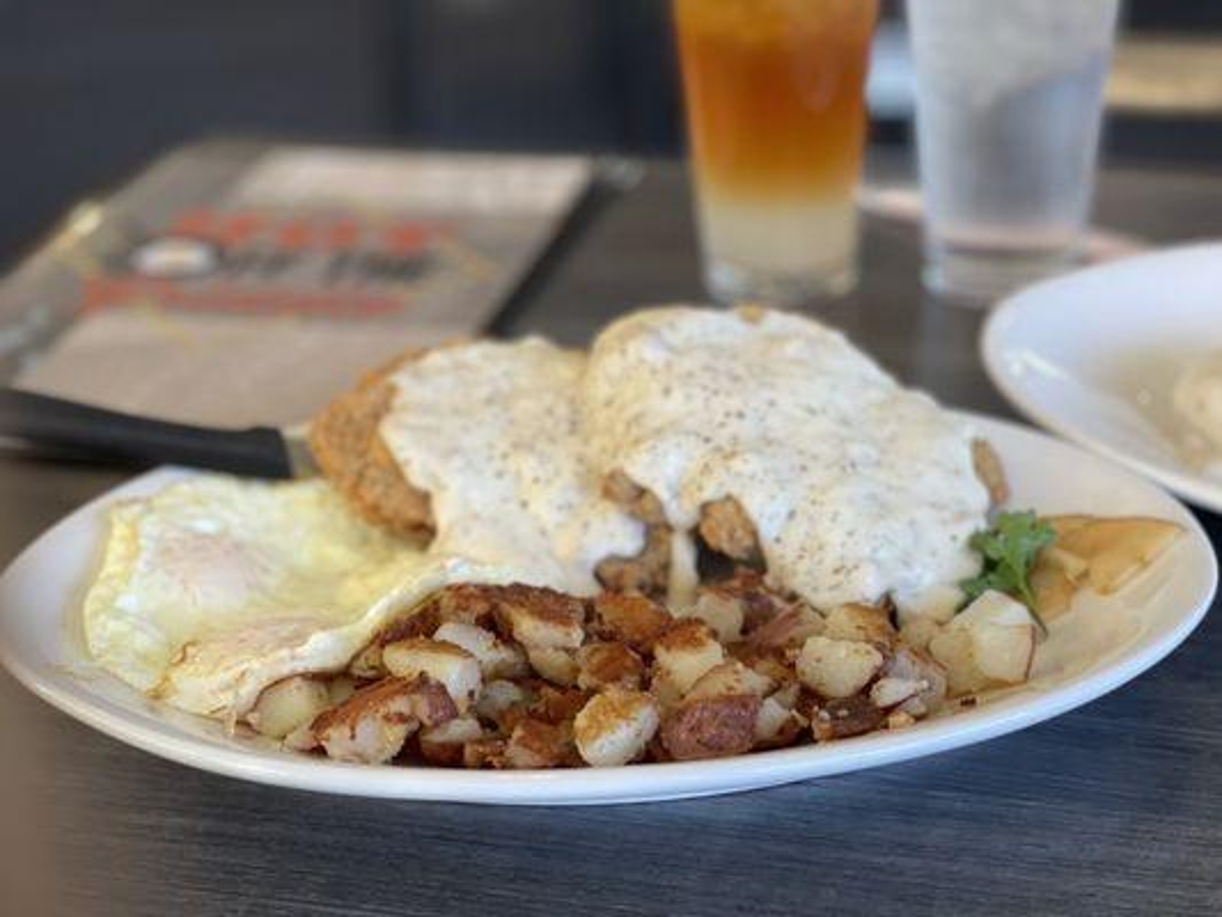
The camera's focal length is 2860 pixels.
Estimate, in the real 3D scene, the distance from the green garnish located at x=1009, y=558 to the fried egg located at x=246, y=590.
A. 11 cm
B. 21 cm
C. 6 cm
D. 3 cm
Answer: B.
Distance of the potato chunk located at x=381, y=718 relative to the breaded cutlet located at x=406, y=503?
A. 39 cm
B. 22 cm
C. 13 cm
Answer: C.
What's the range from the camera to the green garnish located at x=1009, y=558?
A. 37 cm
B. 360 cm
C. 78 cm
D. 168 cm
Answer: C.
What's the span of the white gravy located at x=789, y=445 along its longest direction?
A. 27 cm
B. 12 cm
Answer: B.
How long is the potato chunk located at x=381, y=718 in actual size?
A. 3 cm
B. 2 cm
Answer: A.
